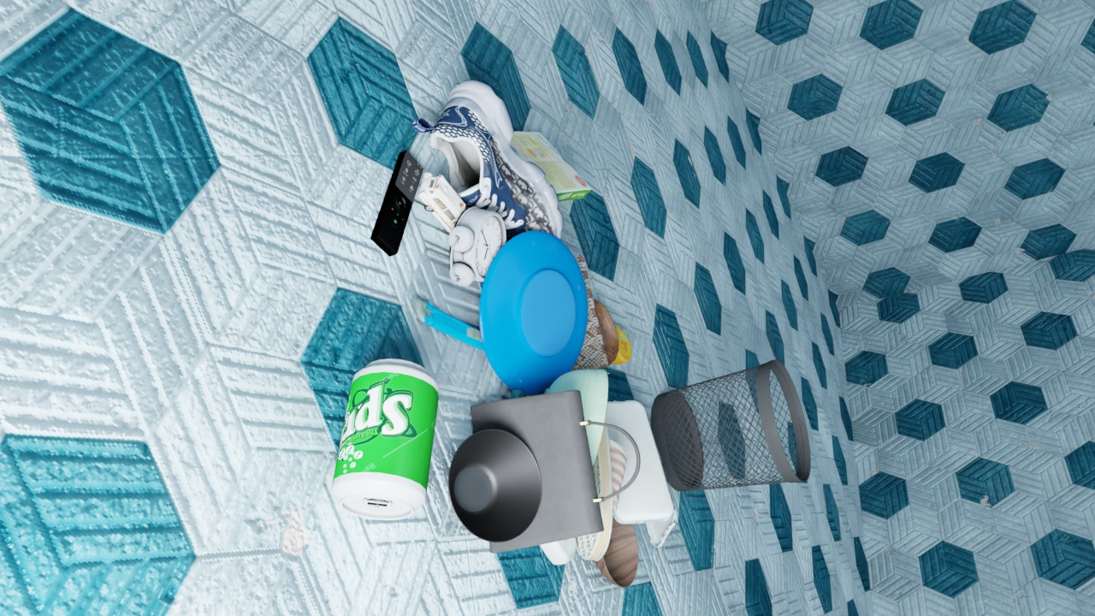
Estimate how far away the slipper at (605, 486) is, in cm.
109.3
